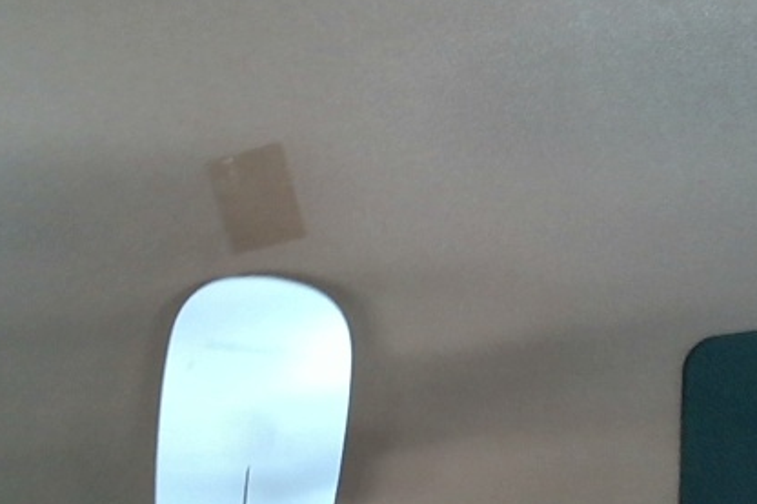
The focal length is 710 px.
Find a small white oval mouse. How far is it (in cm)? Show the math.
Position in the image: (257, 379)
Edge pixels: (160, 423), (342, 443)
Span in pixels = sqrt((342 - 160)^2 + (443 - 423)^2) = 183 px
True span ≈ 5.9 cm
Distance = focal length * true span / span in pixels = 710 * 5.9 / 183 = 22.9 cm
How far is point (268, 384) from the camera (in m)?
0.225
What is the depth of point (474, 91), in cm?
21.4
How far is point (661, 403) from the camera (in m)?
0.247
